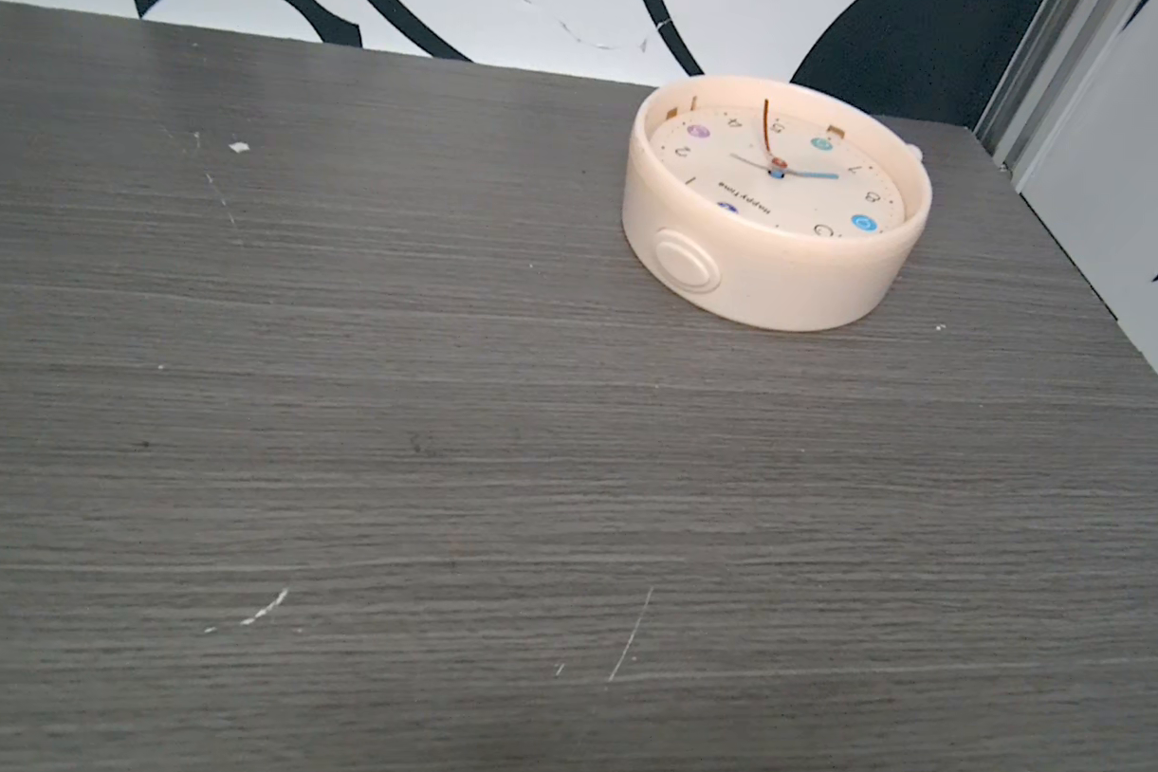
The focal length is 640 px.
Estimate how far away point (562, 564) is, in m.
0.177
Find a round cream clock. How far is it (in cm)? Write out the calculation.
Pixel: (776, 201)
Edges: (628, 163), (911, 246)
Size in pixels = √((911 - 628)² + (246 - 163)²) = 295 px
Actual size ≈ 11.3 cm
Depth = focal length × actual size / size in pixels = 640 × 11.3 / 295 = 24.5 cm
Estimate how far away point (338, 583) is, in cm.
16.5
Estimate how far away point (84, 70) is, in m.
0.310
